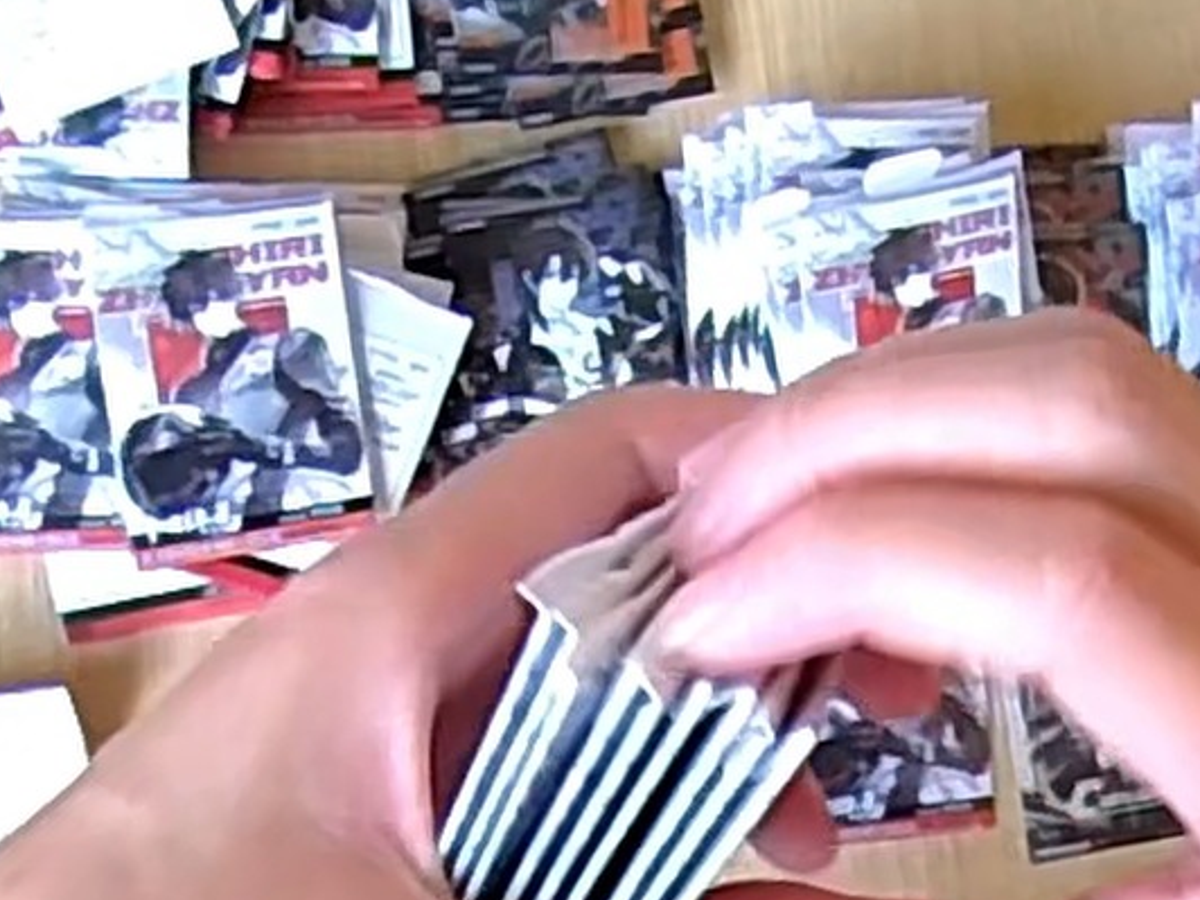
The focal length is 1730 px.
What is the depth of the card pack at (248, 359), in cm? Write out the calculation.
Endpoints: (206, 211), (258, 548)
Real span ≈ 10.4 cm
Span in the image = √((258 - 206)² + (548 - 211)²) = 341 px
Depth = focal length × real span / span in the image = 1730 × 10.4 / 341 = 52.8 cm
